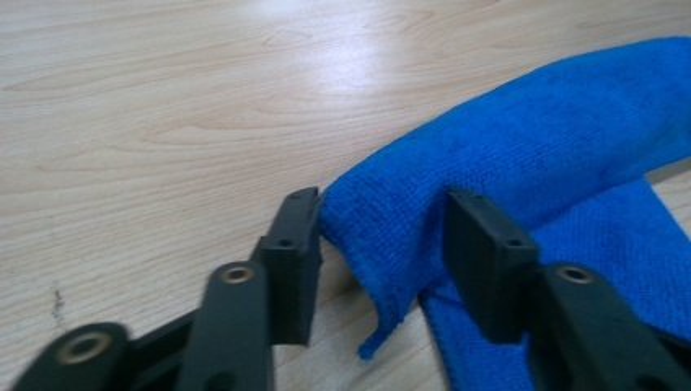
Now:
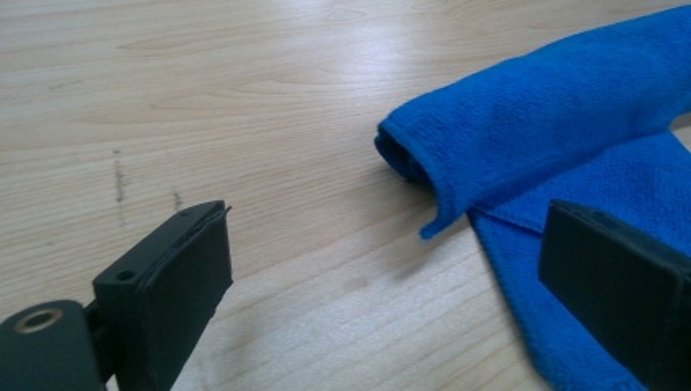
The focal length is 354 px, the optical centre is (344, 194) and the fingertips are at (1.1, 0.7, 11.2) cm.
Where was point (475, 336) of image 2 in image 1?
out of view
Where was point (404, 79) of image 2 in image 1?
[352, 117]
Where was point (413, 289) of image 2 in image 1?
out of view
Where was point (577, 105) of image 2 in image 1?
[543, 170]
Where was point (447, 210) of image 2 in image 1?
[390, 321]
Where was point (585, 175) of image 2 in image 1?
[552, 237]
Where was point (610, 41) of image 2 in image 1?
[579, 80]
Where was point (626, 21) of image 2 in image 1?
[595, 53]
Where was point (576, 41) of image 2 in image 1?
[541, 79]
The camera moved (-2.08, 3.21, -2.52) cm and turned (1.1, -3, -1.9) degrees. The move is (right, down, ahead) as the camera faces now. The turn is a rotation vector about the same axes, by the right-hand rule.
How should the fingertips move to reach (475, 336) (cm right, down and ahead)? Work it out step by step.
Same point in image 1: out of view, so can't triangulate
Depth ≈ 12.6 cm
Right of the camera = (x − centre x) × depth / focal length = (475 − 344) × 12.6 / 354 = 4.7 cm
Down from the camera = (y − centre y) × depth / focal length = (336 − 194) × 12.6 / 354 = 5.1 cm
Offset = (right, down, depth) − fingertips = (4.7, 5.1, 12.6) − (1.1, 0.7, 11.2) = (3.6, 4.4, 1.4) cm
Between the fingers? no
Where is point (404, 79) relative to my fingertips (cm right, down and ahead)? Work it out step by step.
Same point in image 1: (352, 117)
Lens distortion: small
Without the rotation = (352, 117) rotated by (-1.1, 3, 1.9) degrees = (373, 125)
Shift in y = 125 − 79 = 46 px
Pixels from centre = 125 − 194 = -69 px
Depth = (focal length × move down − pixels from centre × move ahead) / shift = (354 × 3.21 − (-69) × (-2.52)) / 46 = (1136.34 − 173.88) / 46 = 962.46 / 46 = 20.9 cm
Right of the camera = (x − centre x) × depth / focal length = (404 − 344) × 20.9 / 354 = 3.5 cm
Down from the camera = (y − centre y) × depth / focal length = (79 − 194) × 20.9 / 354 = -6.8 cm
Offset = (right, down, depth) − fingertips = (3.5, -6.8, 20.9) − (1.1, 0.7, 11.2) = (2.4, -7.5, 9.7) cm
Between the fingers? no
